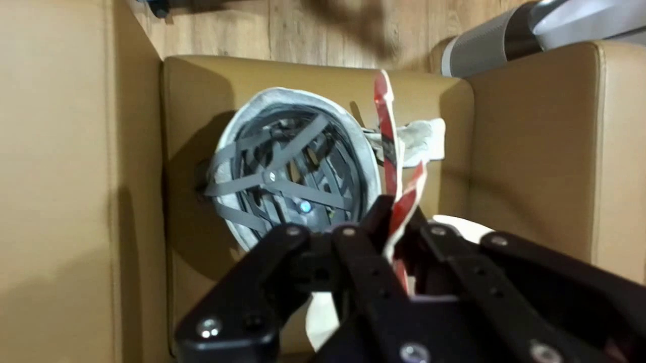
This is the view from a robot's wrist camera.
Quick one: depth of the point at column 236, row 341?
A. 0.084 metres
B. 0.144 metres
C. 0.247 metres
A. 0.084 metres
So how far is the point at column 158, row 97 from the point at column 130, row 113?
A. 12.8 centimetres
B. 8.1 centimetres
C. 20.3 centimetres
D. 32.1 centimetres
C. 20.3 centimetres
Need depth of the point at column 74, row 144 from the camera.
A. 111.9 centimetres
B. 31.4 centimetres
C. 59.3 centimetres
B. 31.4 centimetres
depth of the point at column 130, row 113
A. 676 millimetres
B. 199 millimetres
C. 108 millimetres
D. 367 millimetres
D. 367 millimetres
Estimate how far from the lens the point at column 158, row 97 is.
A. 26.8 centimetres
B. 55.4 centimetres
B. 55.4 centimetres
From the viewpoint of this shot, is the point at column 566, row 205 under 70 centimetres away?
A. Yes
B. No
A. Yes
